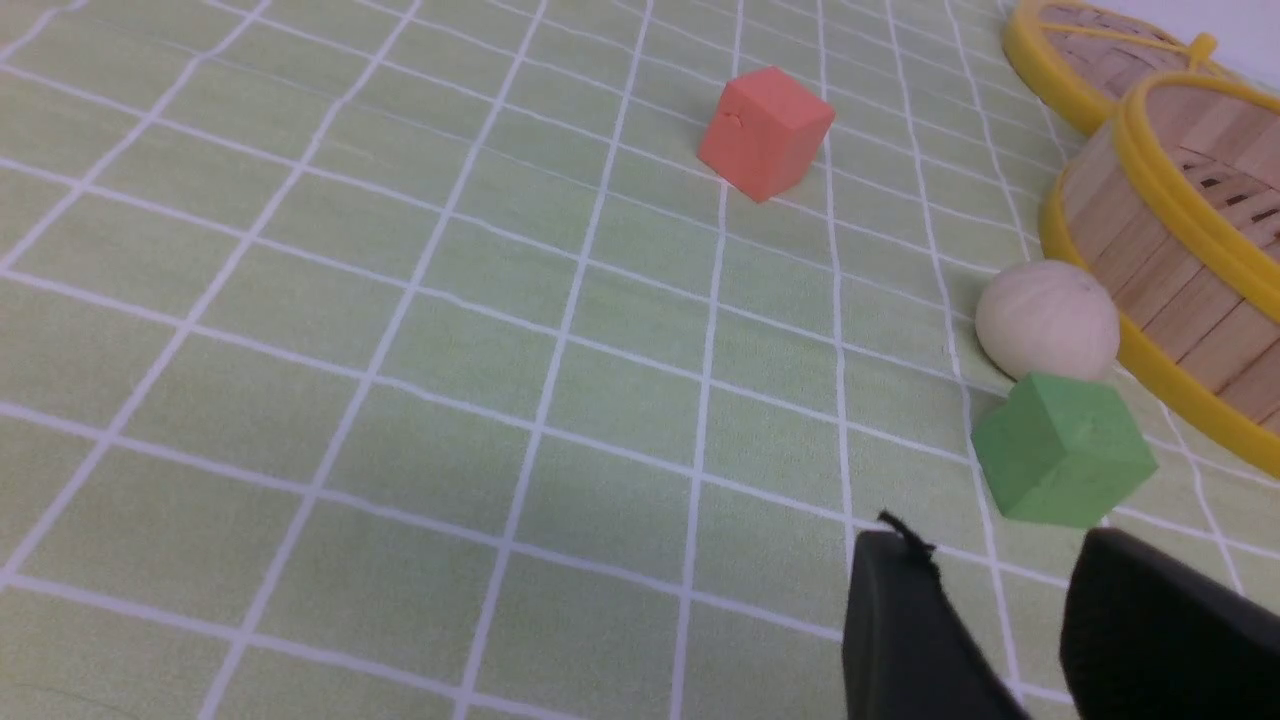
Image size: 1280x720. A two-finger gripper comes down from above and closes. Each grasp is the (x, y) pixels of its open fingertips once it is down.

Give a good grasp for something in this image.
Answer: [[1007, 378], [1079, 574]]

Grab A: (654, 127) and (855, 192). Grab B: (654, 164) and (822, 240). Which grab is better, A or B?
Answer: A

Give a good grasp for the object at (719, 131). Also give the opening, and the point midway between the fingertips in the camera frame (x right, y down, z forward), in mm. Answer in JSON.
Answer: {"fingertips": [[707, 114], [809, 192]], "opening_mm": 56, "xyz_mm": [47, -91, 375]}

